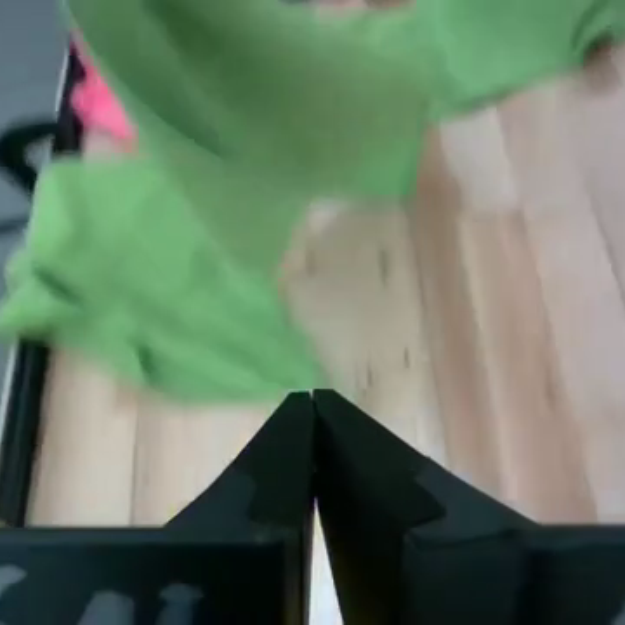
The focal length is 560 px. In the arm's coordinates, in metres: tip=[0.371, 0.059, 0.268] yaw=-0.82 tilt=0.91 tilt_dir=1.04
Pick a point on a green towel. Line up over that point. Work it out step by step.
Green towel: at (129, 285)
Where the gripper would land: (433, 560)
Gap right in the image ≈ -0.215 m
Gap up in the image ≈ 0.221 m
Image right, in the arm's axes = (cos(yaw), sin(yaw)) = (cos(-0.82), sin(-0.82)) = (0.682, -0.731)
Image up, in the arm's axes = (-sin(yaw), cos(yaw)) = (0.731, 0.682)
Move = gap right * image right + gap up * image up = -0.215 * (0.682, -0.731) + 0.221 * (0.731, 0.682) = (0.015, 0.308) m
New position = tip + move = (0.371, 0.059) + (0.015, 0.308) = (0.386, 0.367) m
Length of the move = sqrt(0.015^2 + 0.308^2) = 0.308 m
Lined up before moving (within 0.02 m)? 0.308 >= 0.02, so no
